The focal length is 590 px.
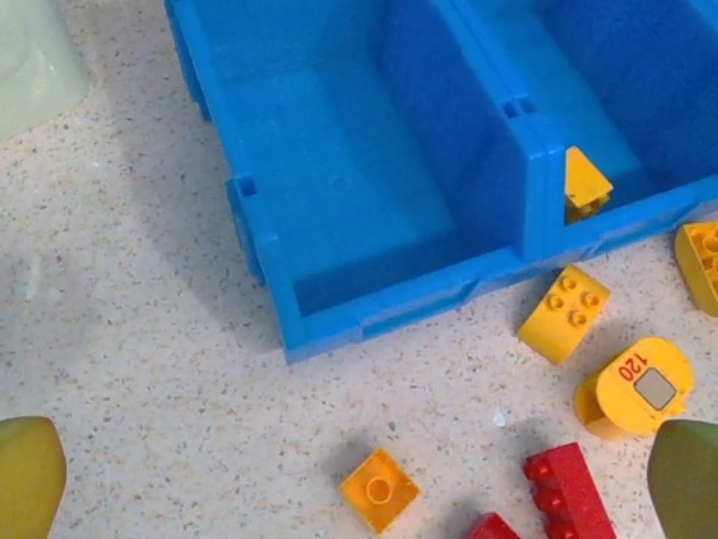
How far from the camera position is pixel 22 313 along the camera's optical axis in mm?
356

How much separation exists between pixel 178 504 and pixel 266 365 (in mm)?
88

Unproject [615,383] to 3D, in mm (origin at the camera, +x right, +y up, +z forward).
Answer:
(143, -63, 337)

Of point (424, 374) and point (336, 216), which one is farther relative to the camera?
point (336, 216)

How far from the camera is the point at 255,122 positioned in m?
0.422

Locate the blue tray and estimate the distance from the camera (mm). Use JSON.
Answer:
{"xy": [360, 175], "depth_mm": 411}

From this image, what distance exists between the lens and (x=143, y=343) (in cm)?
35.5

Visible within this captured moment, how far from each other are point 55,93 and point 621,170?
0.406 meters

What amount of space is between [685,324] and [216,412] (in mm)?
301

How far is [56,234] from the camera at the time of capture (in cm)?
37.8

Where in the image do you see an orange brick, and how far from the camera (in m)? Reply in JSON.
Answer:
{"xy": [378, 491], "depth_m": 0.318}

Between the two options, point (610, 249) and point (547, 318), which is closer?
point (547, 318)

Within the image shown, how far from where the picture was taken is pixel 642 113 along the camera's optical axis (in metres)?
0.414

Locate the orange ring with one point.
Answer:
(633, 389)

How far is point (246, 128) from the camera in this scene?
1.379 feet

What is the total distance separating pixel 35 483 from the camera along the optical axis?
0.287 ft

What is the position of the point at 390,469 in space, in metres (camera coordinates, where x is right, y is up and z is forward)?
(0.017, -0.107, 0.322)

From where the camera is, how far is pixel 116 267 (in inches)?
14.67

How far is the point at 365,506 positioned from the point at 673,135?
0.308 metres
